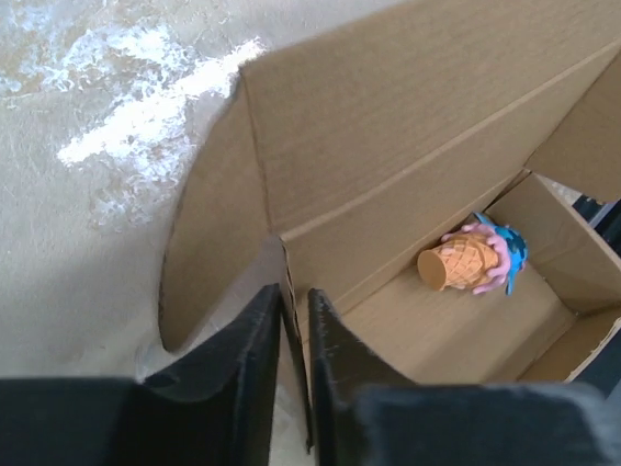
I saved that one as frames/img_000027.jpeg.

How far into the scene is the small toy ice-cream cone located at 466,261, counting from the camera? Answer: 228 millimeters
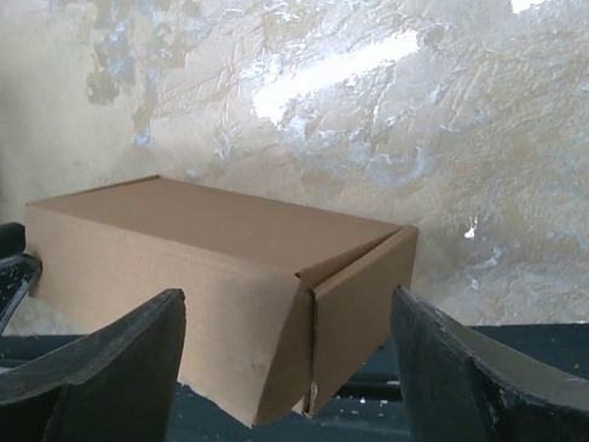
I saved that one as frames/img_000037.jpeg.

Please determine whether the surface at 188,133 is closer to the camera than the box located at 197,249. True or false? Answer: false
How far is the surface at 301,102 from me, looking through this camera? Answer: 243 millimeters
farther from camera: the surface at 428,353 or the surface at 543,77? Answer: the surface at 543,77
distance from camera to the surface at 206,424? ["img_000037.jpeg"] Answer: 354 millimeters
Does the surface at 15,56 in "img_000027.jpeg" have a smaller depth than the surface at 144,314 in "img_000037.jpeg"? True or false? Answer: false
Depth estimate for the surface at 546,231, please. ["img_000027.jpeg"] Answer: 254 millimeters
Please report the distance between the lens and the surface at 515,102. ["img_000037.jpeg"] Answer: 189 millimeters
